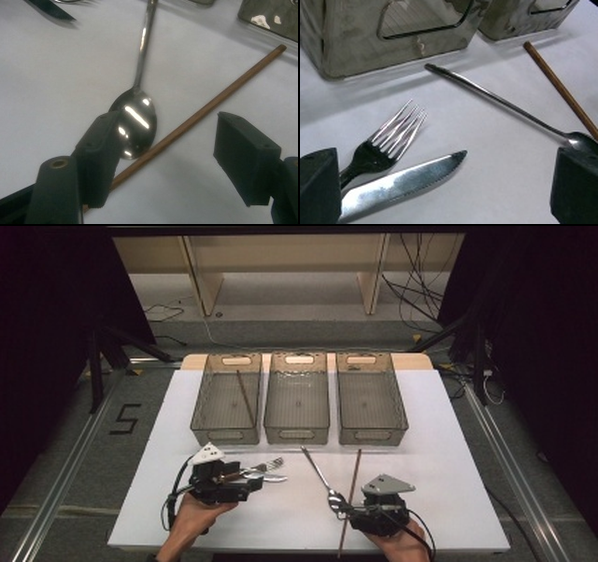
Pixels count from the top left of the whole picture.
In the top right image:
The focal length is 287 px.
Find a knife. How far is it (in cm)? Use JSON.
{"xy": [408, 179], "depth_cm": 17.3}
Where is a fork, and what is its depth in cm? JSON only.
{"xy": [387, 140], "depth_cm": 18.9}
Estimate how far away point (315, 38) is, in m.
0.185
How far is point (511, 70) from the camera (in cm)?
28.4
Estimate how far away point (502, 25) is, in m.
0.285
